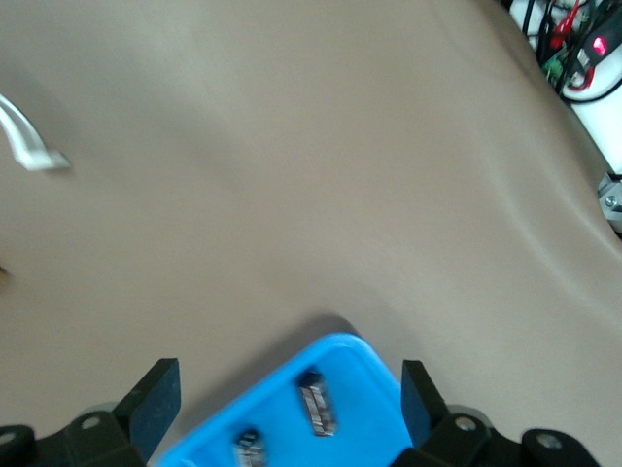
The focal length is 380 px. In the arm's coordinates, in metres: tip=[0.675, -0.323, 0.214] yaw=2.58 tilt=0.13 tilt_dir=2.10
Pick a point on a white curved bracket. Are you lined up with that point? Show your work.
White curved bracket: at (31, 153)
Where the gripper would land: (279, 266)
Error right in the picture ≈ -0.215 m
Error up in the picture ≈ 0.116 m
Picture right, in the arm's axes = (cos(yaw), sin(yaw)) = (cos(2.58), sin(2.58)) = (-0.846, 0.533)
Picture up, in the arm's axes = (-sin(yaw), cos(yaw)) = (-0.533, -0.846)
Move = error right * picture right + error up * picture up = -0.215 * (-0.846, 0.533) + 0.116 * (-0.533, -0.846) = (0.120, -0.213) m
Goal = tip + move = (0.675, -0.323) + (0.120, -0.213) = (0.795, -0.536) m
Length of the move = sqrt(0.120^2 + (-0.213)^2) = 0.244 m
Lined up (within 0.02 m)? 0.244 >= 0.02, so no
